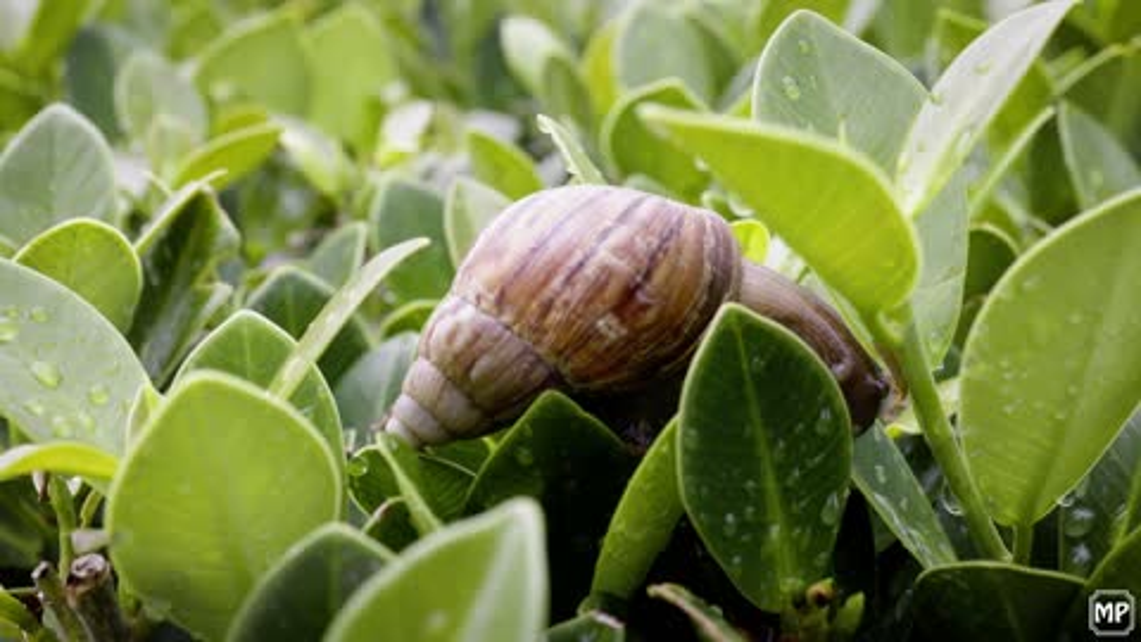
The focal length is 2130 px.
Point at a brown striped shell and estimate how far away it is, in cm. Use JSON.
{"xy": [595, 310], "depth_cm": 32.1}
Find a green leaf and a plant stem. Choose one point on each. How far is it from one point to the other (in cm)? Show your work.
Green leaf: pixel (764, 457), depth ~ 30.7 cm
Plant stem: pixel (942, 433), depth ~ 31.2 cm
Difference across the image ~ 2.7 cm
Depth difference = 31.2 - 30.7 = 0.5 cm
Straight-line distance = sqrt(difference across the image**2 + depth difference**2) = sqrt(2.7**2 + 0.5**2) = 2.7 cm
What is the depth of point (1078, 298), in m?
0.29
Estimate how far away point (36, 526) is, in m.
0.37
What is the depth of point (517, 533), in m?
0.24
